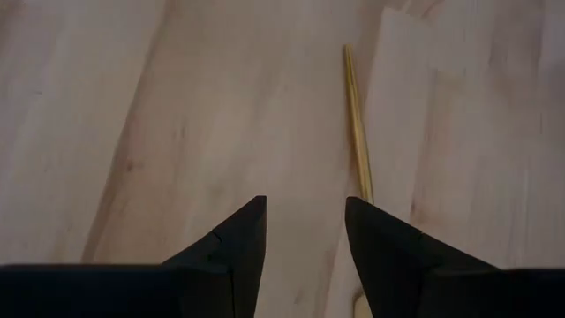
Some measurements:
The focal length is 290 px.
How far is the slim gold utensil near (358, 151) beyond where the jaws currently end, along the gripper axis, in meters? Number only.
0.083

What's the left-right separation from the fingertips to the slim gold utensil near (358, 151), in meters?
right by 0.039

